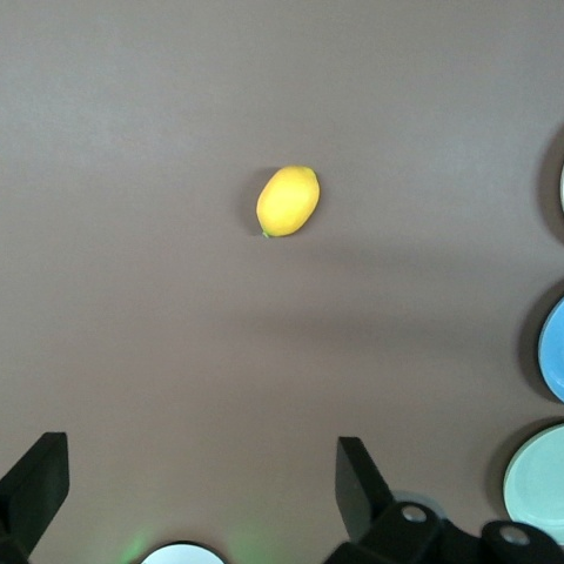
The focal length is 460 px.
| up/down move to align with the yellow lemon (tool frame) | up 13 cm |
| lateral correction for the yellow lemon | right 8 cm |
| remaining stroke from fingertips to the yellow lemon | 36 cm |
